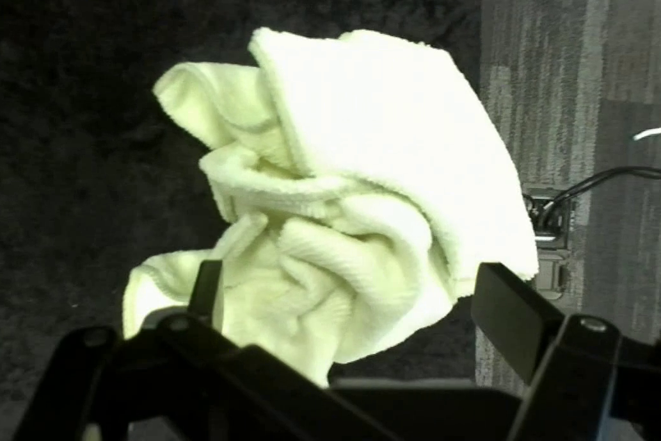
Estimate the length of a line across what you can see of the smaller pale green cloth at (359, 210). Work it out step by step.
Physical span ≈ 14.5 cm
Endpoints: (211, 189), (534, 236)
Span in pixels = √((534 - 211)² + (236 - 189)²) = 326 px
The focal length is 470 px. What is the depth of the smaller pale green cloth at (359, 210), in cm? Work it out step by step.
Distance from the camera = focal length · physical span / span in pixels = 470 · 14.5 / 326 = 20.9 cm
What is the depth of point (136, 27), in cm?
23.5
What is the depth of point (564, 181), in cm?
129.1
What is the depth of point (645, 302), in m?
1.39
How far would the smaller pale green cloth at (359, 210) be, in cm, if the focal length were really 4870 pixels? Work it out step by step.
Distance from the camera = focal length · physical span / span in pixels = 4870 · 14.5 / 326 = 216.6 cm
